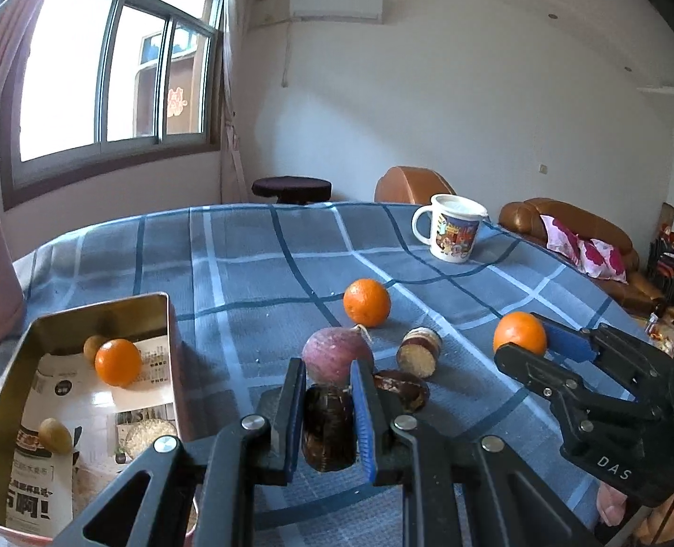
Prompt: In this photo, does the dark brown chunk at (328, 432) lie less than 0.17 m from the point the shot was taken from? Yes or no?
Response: yes

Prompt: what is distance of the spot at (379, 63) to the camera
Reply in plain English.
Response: Its depth is about 2.010 m.

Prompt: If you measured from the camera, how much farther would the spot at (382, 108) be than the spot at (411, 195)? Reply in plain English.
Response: 0.848 m more distance.

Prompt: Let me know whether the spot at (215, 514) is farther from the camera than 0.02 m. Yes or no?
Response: yes

